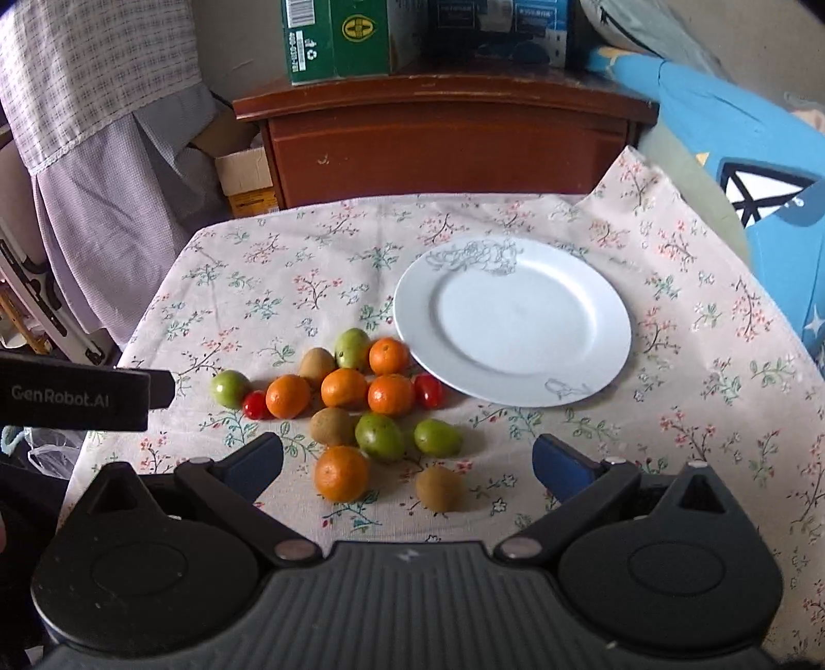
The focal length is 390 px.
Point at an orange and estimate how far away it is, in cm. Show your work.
Position in the image: (288, 395)
Endpoints: (289, 374), (289, 419)
Apparent span = 419 - 374 = 45 px
Physical span ≈ 3.0 cm
Depth = focal length × physical span / apparent span = 390 × 3.0 / 45 = 26.0 cm
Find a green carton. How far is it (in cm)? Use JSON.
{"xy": [335, 38], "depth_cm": 28.6}
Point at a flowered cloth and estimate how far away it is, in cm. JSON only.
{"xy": [268, 288], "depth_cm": 36.2}
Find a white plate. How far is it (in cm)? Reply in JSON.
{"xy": [609, 330], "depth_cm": 28.7}
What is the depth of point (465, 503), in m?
0.215
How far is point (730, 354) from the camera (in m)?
0.238
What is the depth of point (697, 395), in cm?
24.7
